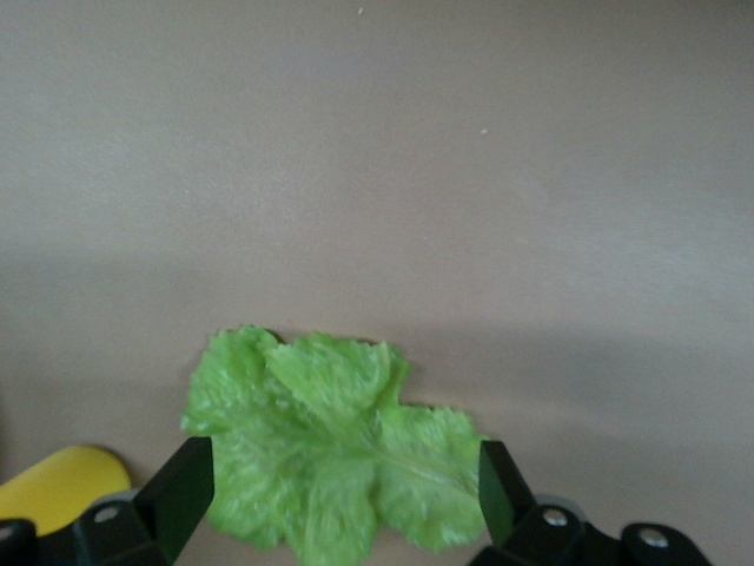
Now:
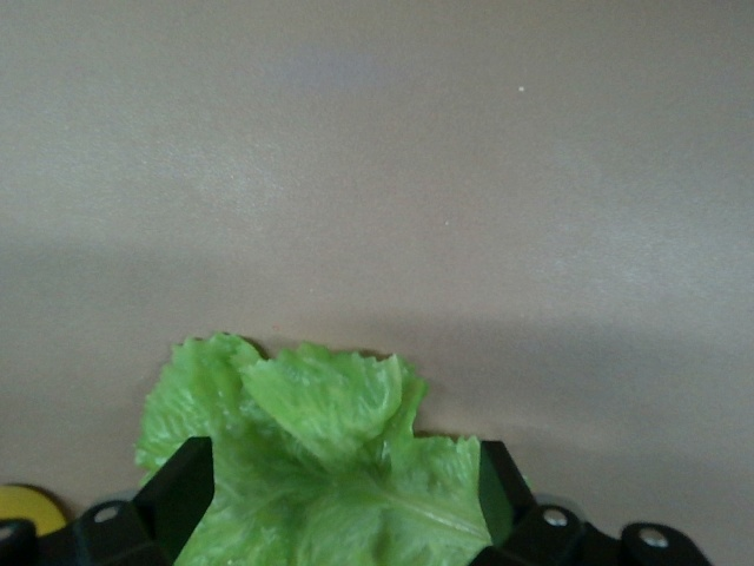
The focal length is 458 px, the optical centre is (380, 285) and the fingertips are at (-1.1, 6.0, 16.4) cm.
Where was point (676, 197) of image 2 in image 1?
[609, 216]
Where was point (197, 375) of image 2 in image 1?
[230, 358]
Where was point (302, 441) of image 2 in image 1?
[312, 408]
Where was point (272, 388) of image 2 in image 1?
[290, 366]
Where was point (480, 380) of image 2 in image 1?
[453, 362]
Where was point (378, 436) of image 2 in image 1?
[372, 406]
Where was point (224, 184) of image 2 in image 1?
[249, 208]
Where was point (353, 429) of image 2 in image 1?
[352, 398]
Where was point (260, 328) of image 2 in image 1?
[279, 321]
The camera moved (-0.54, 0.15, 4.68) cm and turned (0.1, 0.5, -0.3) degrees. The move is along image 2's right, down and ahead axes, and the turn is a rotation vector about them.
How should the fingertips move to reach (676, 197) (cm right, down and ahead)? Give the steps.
Same point in image 1: (609, 216)
Lens distortion: small
Corrected for the turn = (609, 216) rotated by (-0.1, -0.5, 0.3) degrees = (604, 218)
Shift in x = 604 - 676 = -72 px
Pixels from centre = 604 - 380 = 224 px
Depth = (focal length * move right - pixels from centre * move ahead) / shift = (458 * (-0.54) - 224 * 4.68) / (-72) = (-247.32 - 1048.32) / (-72) = -1295.64 / (-72) = 18.0 cm
Right of the camera ~ 11.8 cm
Down from the camera ~ -3.5 cm
From the fingertips = (right, down, depth) - fingertips = (11.8, -3.5, 18.0) - (-1.1, 6.0, 16.4) = (12.9, -9.5, 1.6) cm
Between the fingers? no
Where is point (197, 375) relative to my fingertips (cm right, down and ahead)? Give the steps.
Same point in image 1: (230, 358)
Lens distortion: small
Corrected for the turn = (230, 358) rotated by (-0.1, -0.5, 0.3) degrees = (225, 358)
Shift in x = 225 - 197 = 28 px
Pixels from centre = 225 - 380 = -155 px
Depth = (focal length * move right - pixels from centre * move ahead) / shift = (458 * (-0.54) - (-155) * 4.68) / 28 = (-247.32 - (-725.4)) / 28 = 478.08 / 28 = 17.1 cm
Right of the camera = (x - centre x) * depth / focal length = (197 - 380) * 17.1 / 458 = -6.8 cm
Down from the camera = (y - centre y) * depth / focal length = (375 - 285) * 17.1 / 458 = 3.4 cm
From the fingertips = (right, down, depth) - fingertips = (-6.8, 3.4, 17.1) - (-1.1, 6.0, 16.4) = (-5.7, -2.6, 0.7) cm
Between the fingers? no
